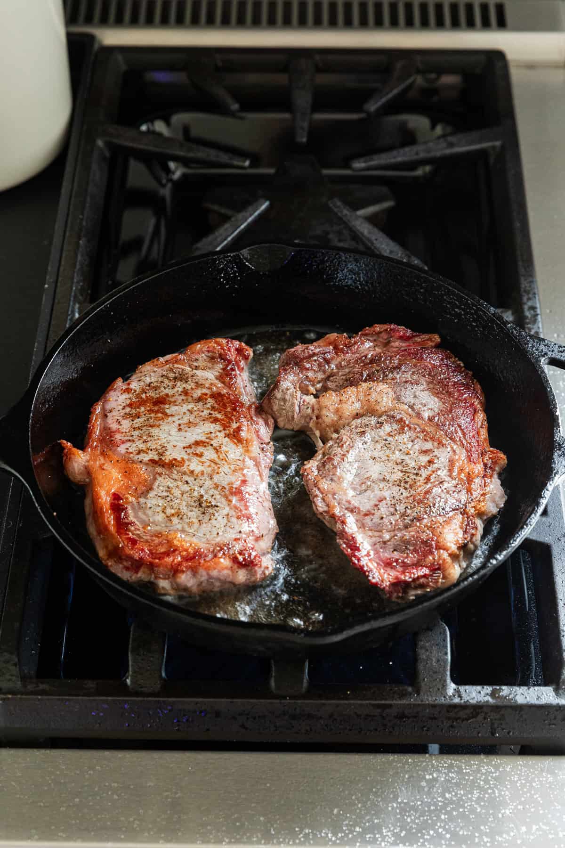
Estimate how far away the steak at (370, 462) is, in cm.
81.0
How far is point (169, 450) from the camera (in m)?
0.797
